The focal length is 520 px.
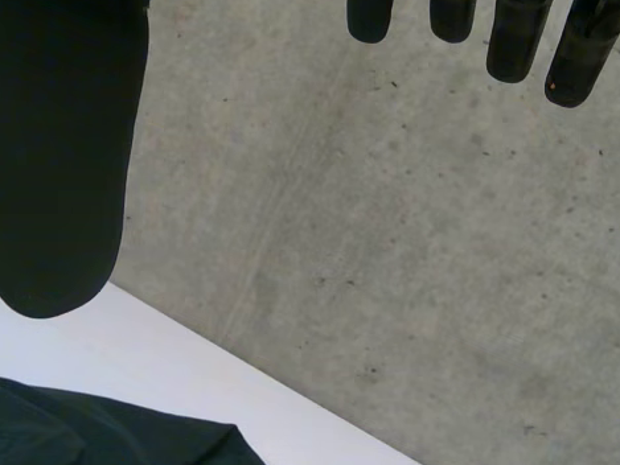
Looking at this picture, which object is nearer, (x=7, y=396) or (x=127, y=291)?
(x=7, y=396)

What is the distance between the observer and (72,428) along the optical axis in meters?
0.358

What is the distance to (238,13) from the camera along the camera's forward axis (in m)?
0.735

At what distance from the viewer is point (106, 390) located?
0.548 m

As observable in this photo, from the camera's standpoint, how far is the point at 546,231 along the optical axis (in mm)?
611

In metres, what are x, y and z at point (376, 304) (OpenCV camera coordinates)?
(0.087, 0.094, 0.680)

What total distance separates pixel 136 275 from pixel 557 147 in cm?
60.8

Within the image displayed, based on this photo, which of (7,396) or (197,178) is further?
(197,178)

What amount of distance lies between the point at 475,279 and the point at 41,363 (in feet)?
1.613

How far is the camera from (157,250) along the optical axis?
782 millimetres

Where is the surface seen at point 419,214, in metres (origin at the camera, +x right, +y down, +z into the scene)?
(0.141, -0.023, 0.660)

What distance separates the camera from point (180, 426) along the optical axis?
466mm

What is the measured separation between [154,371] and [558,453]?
1.618ft

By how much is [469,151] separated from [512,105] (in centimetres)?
7.6

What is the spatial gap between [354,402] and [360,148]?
0.336m

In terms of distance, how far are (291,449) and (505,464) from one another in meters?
0.274

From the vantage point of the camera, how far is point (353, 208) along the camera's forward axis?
687mm

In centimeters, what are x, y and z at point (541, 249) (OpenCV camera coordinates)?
(28.1, 2.0, 61.3)

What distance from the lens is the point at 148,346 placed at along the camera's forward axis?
2.200 feet

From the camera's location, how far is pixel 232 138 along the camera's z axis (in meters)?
0.741

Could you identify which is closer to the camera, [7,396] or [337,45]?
[7,396]
